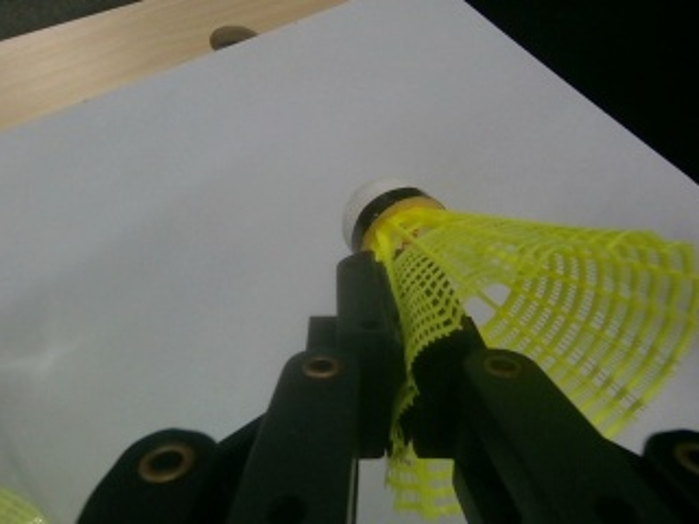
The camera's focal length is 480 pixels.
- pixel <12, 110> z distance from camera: 33.3 centimeters
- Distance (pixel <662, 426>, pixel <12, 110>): 50.8 centimeters
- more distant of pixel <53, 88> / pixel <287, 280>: pixel <53, 88>
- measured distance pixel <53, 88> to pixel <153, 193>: 13.6 centimeters
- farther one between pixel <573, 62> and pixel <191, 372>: pixel <573, 62>
